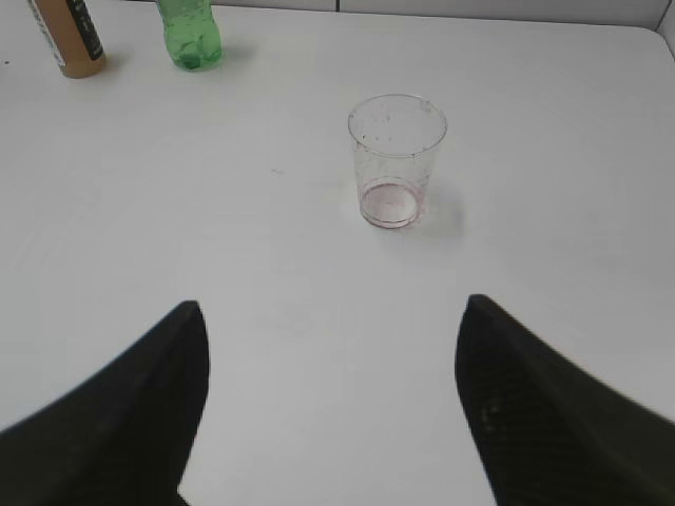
The distance separating the cup at [397, 131] from the fingertips is 31.9cm.
